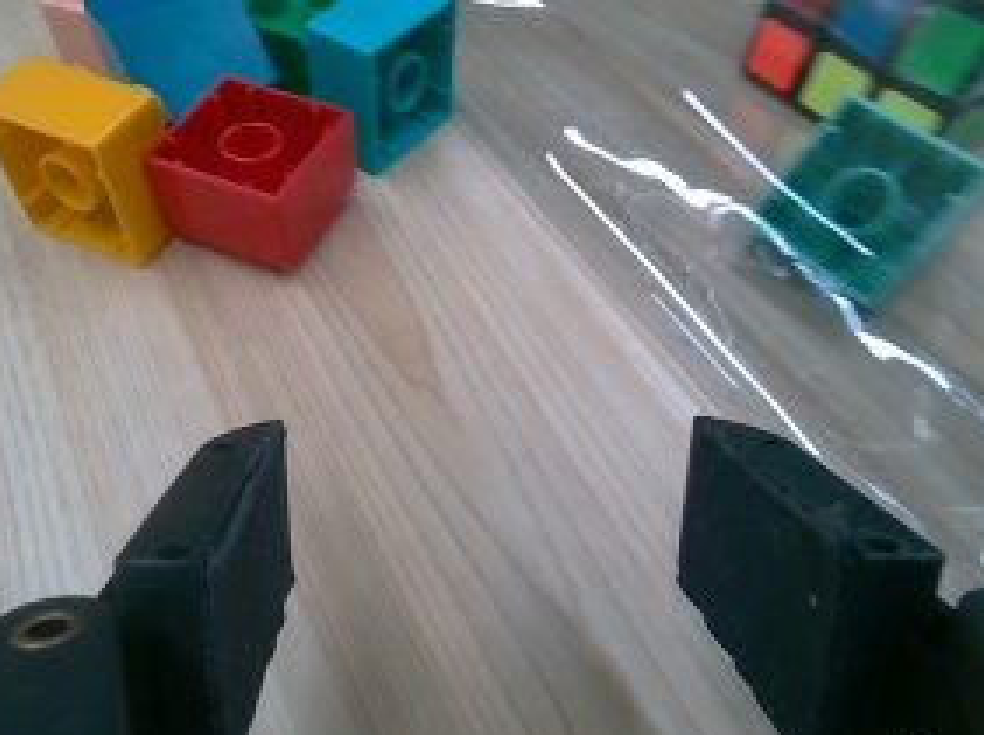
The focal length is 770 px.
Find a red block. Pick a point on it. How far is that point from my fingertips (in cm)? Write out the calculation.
Where the fingertips would meet: pixel (483, 465), depth: about 11.2 cm
Red block: pixel (253, 166), depth: about 15.4 cm
Ahead = object depth - fingertip depth = 15.4 - 11.2 = 4.2 cm
Right of the fingertips: about -4.3 cm
Down from the fingertips: about -5.8 cm
Straight-line distance = sqrt(ahead^2 + right^2 + down^2) = sqrt(4.2^2 + (-4.3)^2 + (-5.8)^2) = 8.4 cm
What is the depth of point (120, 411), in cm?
14.5
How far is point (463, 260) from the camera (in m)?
0.168
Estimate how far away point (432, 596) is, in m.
0.126
